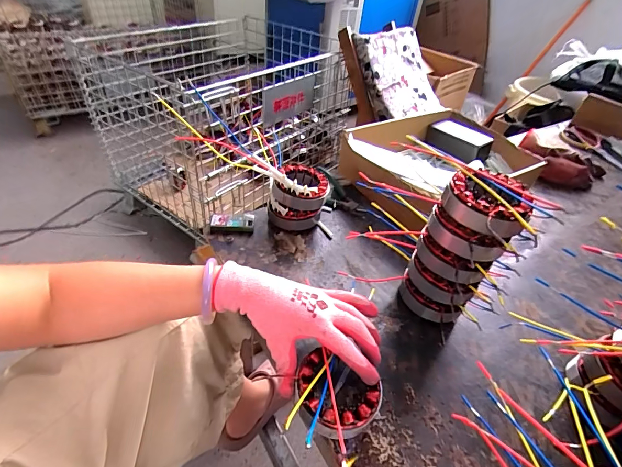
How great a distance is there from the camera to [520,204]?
34.2 cm

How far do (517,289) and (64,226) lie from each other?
5.020ft

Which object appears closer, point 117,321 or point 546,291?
point 117,321

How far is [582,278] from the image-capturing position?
1.821 feet

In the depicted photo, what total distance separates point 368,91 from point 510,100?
76.5 cm

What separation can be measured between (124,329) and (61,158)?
5.770 feet

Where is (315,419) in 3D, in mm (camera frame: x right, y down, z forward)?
(5, 172, 321)

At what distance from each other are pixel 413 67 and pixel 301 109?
0.47m

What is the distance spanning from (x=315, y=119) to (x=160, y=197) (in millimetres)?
684

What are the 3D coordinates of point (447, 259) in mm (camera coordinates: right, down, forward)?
(153, 29, 390)

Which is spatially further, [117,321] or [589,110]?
[589,110]

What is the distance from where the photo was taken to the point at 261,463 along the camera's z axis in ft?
2.59

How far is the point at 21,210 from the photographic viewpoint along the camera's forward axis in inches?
57.86

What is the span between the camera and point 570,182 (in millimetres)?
750

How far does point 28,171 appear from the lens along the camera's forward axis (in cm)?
167.3

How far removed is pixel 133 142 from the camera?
1.25 m

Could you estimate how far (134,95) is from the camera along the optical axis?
3.711 feet

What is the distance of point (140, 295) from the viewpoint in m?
0.34

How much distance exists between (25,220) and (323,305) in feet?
5.18

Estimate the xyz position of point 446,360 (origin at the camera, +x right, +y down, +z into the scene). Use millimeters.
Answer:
(165, 154, 420)

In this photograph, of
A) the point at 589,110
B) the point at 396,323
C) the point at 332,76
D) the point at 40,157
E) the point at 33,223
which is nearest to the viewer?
the point at 396,323

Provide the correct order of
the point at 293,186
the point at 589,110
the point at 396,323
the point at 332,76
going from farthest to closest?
the point at 332,76 → the point at 589,110 → the point at 293,186 → the point at 396,323

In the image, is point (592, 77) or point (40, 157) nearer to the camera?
point (592, 77)
